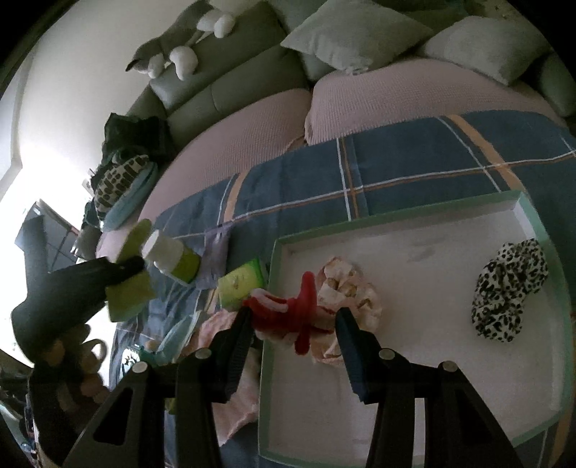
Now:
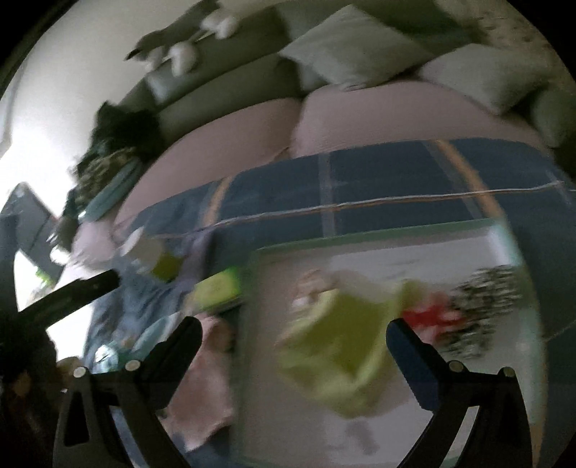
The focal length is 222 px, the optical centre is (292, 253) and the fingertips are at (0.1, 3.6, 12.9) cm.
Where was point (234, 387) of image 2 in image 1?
[259, 381]
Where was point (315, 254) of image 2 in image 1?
[337, 240]
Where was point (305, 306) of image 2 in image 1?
[329, 293]
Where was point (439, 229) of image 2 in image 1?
[460, 205]
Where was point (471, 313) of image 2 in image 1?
[501, 292]
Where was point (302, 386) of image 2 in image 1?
[329, 375]
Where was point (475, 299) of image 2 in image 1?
[504, 277]
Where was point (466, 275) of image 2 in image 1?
[493, 252]
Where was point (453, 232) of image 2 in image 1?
[475, 207]
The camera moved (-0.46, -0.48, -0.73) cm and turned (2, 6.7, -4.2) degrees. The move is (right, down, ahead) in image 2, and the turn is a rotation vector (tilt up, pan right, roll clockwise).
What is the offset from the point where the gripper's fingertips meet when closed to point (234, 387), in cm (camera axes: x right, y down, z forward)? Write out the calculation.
Match in image 1: (259, 381)
Lens distortion: too large to triangulate
Depth: about 18.5 cm
Right of the camera: about -5.7 cm
Down from the camera: about 13.2 cm
Offset = (right, down, depth) - fingertips = (-5.7, 13.2, 18.5) - (0.1, 3.6, 12.9) = (-5.8, 9.6, 5.6) cm
Is that point where the fingertips would close? no
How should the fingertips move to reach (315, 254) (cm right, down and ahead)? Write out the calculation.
Match in image 1: (337, 240)
Lens distortion: small
Corrected for the turn = (337, 240) rotated by (-2, -6.7, 4.2) degrees = (311, 250)
Shift in x = 311 - 315 = -4 px, too small to triangulate
Depth: about 25.1 cm
Right of the camera = (x - centre x) * depth / focal length = (315 - 292) * 25.1 / 222 = 2.6 cm
Down from the camera = (y - centre y) * depth / focal length = (254 - 253) * 25.1 / 222 = 0.1 cm
Offset = (right, down, depth) - fingertips = (2.6, 0.1, 25.1) - (0.1, 3.6, 12.9) = (2.5, -3.5, 12.2) cm
Is that point where the fingertips would close? no
